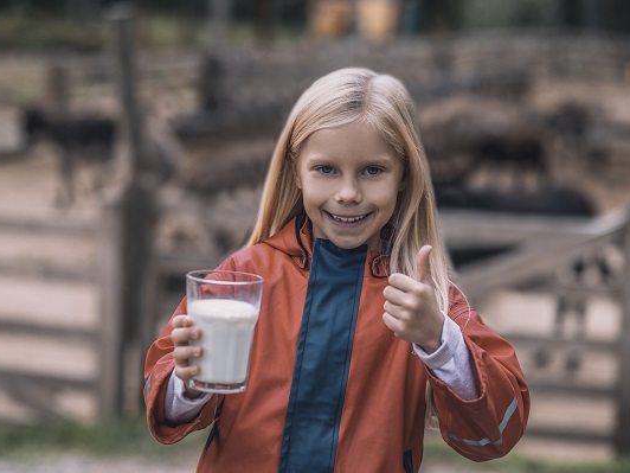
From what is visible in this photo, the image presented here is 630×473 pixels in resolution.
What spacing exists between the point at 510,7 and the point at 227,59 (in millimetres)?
26532

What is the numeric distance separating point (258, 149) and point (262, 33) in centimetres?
2751

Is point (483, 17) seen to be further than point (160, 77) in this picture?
Yes

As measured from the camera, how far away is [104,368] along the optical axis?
6.50 m

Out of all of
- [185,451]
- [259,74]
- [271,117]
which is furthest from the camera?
[259,74]

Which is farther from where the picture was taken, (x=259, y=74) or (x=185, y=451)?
(x=259, y=74)

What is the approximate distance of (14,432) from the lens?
6380mm

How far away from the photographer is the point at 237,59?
20832mm

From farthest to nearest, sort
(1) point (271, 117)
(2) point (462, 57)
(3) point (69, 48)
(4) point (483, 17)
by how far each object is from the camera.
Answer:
(4) point (483, 17) → (3) point (69, 48) → (2) point (462, 57) → (1) point (271, 117)

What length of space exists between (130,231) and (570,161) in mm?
15526

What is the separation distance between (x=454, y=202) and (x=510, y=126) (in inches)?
322

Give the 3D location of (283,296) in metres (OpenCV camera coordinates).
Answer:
(-0.06, 0.11, 1.97)

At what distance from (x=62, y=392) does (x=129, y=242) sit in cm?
167

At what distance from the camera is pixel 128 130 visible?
6791 millimetres

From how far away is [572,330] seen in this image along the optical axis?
9895 mm

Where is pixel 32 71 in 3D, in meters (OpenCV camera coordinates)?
(-6.05, -3.53, 23.65)

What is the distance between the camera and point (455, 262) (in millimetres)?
8158

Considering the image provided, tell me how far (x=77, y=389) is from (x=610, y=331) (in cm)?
547

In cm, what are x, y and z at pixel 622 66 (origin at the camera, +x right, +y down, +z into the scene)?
(1005, -554, 3627)

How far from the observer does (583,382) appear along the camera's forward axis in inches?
273

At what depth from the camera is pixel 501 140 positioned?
16.6 metres

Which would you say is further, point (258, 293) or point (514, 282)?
point (514, 282)

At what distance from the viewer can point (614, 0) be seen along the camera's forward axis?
45.3 m
